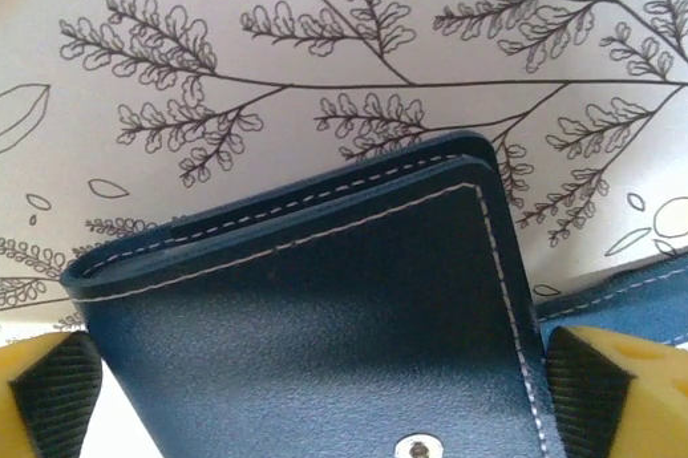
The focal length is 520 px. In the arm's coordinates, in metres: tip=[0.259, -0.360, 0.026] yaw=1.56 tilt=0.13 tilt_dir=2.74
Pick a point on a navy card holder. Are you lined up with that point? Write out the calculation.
Navy card holder: at (316, 296)
Going straight down, the gripper lands at: (317, 353)
Gap right in the image ≈ -0.001 m
Gap up in the image ≈ 0.016 m
Image right, in the arm's axes = (cos(yaw), sin(yaw)) = (cos(1.56), sin(1.56)) = (0.011, 1.000)
Image up, in the arm's axes = (-sin(yaw), cos(yaw)) = (-1.000, 0.011)
Move = gap right × image right + gap up × image up = -0.001 × (0.011, 1.000) + 0.016 × (-1.000, 0.011) = (-0.016, -0.001) m
Goal = tip + move = (0.259, -0.360) + (-0.016, -0.001) = (0.243, -0.361) m
Distance to move = √((-0.016)² + (-0.001)²) = 0.016 m
Lined up (within 0.02 m)? 0.016 < 0.02, so yes
